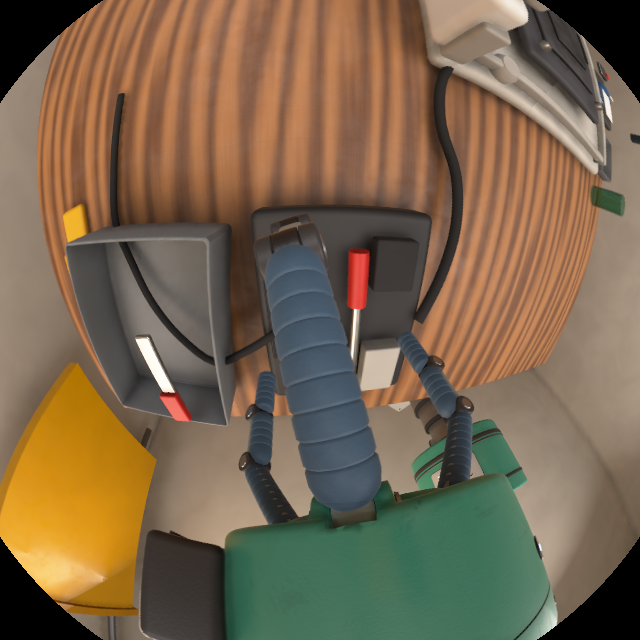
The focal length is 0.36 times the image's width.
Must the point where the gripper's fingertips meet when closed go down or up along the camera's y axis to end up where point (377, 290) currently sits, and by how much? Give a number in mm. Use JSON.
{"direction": "up", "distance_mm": 36}

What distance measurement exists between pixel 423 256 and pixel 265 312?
20.4cm

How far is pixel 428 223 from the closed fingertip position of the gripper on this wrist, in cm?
17.8

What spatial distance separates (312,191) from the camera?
0.837 ft

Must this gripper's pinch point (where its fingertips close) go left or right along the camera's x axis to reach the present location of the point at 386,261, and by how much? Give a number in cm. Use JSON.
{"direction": "right", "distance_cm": 6.6}

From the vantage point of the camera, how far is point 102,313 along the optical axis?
250 millimetres

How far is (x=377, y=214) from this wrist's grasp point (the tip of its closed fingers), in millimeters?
140

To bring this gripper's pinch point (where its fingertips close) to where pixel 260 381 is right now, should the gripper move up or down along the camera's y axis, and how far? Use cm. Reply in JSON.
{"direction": "down", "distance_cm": 4.8}

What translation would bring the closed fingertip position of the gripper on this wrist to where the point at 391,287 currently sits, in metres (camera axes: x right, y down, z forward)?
(0.076, -0.040, 0.074)

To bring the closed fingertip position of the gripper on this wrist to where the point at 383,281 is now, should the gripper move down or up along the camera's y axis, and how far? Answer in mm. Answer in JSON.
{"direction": "up", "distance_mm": 45}

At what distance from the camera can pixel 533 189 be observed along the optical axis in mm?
253

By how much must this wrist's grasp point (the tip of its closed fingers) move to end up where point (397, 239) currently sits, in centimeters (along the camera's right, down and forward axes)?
(7.8, -8.9, 5.1)

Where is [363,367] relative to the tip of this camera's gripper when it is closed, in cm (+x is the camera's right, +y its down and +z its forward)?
(5.5, 6.1, 13.3)

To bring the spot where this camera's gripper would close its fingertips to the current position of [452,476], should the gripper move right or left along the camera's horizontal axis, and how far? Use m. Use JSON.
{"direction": "right", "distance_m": 0.056}

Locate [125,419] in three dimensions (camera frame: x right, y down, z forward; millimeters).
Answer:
(-1257, 643, 1037)

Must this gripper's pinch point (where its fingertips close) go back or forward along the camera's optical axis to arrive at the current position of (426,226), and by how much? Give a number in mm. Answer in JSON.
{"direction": "forward", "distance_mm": 61}

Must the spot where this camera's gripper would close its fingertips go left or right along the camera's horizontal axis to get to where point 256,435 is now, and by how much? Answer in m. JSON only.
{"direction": "left", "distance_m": 0.047}

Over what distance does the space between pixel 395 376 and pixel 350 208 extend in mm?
268

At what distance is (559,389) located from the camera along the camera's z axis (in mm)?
1388

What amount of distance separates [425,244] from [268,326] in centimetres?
21.7
